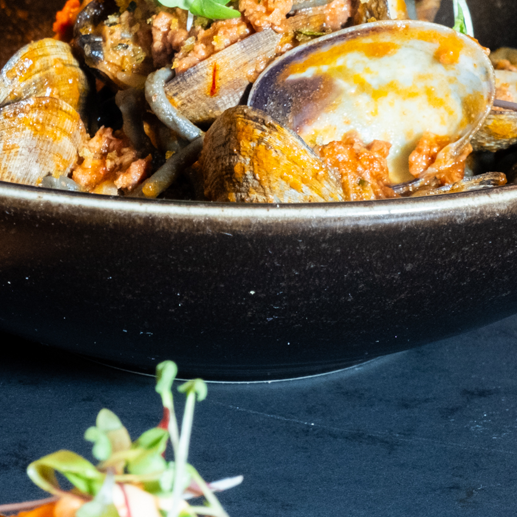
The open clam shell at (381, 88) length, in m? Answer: 0.045
